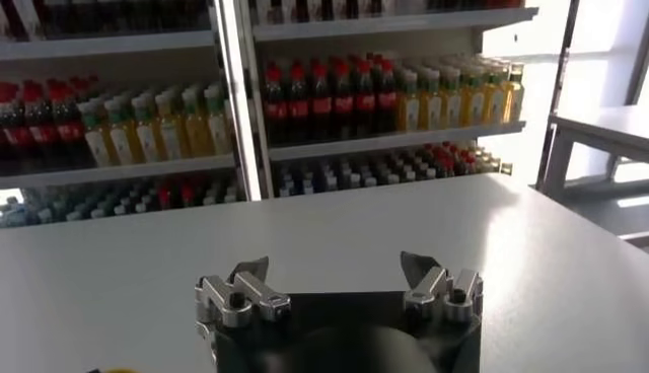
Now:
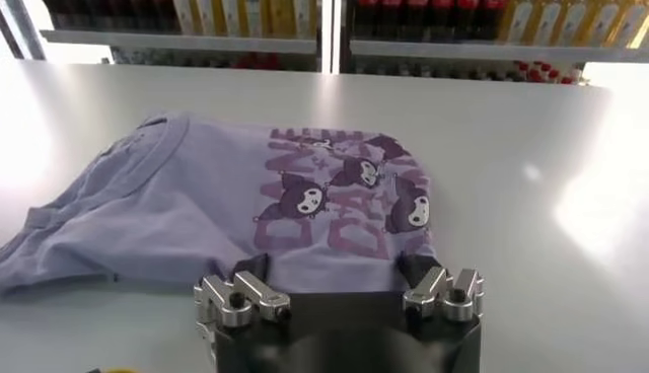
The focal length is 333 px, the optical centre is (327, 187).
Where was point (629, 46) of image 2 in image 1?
[502, 121]
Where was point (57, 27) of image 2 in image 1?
out of view
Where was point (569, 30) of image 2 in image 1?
[453, 116]
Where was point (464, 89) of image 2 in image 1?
[365, 200]
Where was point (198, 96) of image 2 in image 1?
[96, 259]
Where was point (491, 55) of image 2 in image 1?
[396, 144]
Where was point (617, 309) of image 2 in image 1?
out of view
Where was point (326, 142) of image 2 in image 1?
hidden
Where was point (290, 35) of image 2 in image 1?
[209, 153]
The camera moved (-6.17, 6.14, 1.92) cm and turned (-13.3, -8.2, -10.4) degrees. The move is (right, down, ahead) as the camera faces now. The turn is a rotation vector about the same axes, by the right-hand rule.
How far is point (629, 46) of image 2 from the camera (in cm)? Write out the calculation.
In image 1: (502, 121)
Lens distortion: small
Corrected for the turn = (502, 121) rotated by (13.3, 8.2, 10.4) degrees = (602, 69)
Parallax in x = 602 − 629 = -27 px
Pixels from centre = 602 − 327 = 275 px
Depth = (focal length × move right − pixels from centre × move ahead) / parallax = (333 × (-6.17) − 275 × 1.92) / (-27) = (-2054.61 − 528) / (-27) = -2582.61 / (-27) = 95.7 cm
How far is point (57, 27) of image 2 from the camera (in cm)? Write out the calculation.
In image 1: out of view, so can't triangulate
Depth by eye ≈ 106.5 cm
